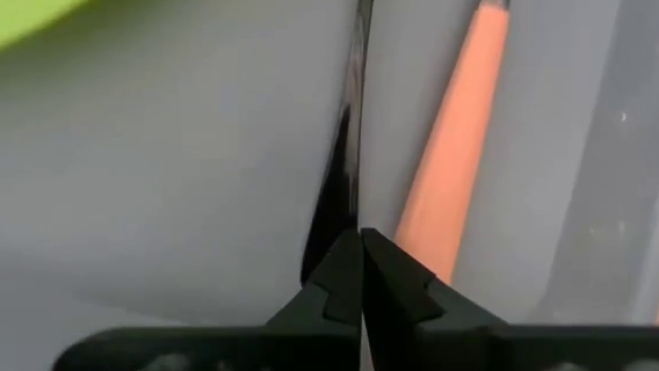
is the surface at (318, 74) closer than 6 centimeters to the camera

No

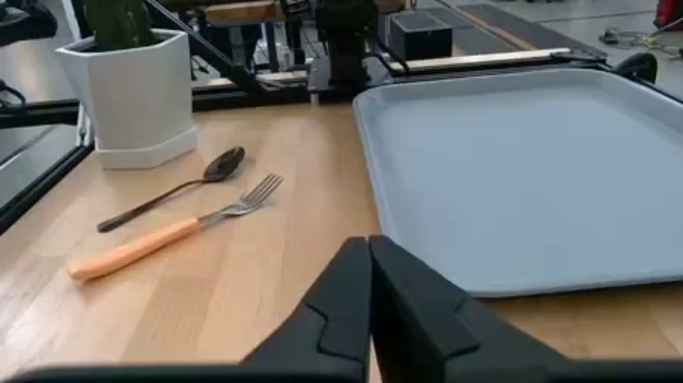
is the surface at (417, 80) closer than 50 centimeters to the camera

No

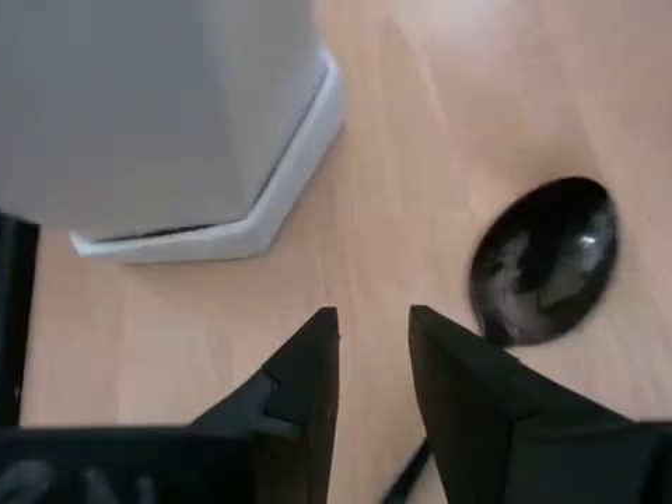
is the surface at (193, 116) closer than 20 centimeters to the camera

Yes

